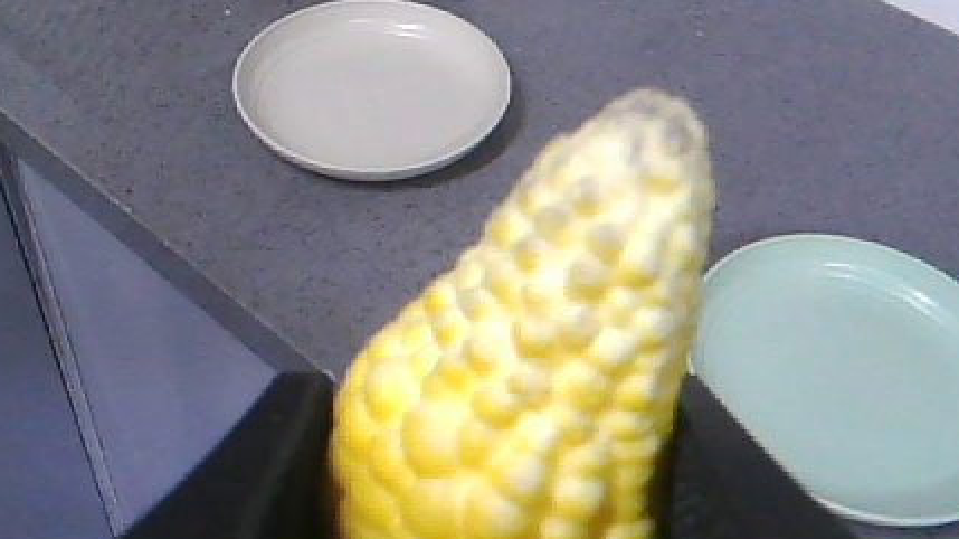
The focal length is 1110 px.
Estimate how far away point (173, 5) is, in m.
0.896
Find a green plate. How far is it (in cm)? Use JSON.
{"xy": [866, 370], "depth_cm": 66.2}
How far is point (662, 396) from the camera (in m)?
0.104
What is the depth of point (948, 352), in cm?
67.1
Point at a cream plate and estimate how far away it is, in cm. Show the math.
Position in the image: (365, 90)
Edges: (233, 89), (510, 89)
Size in pixels = 510 - 233 = 277 px
True size ≈ 19.8 cm
Depth = focal length * true size / size in pixels = 1110 * 19.8 / 277 = 79.3 cm
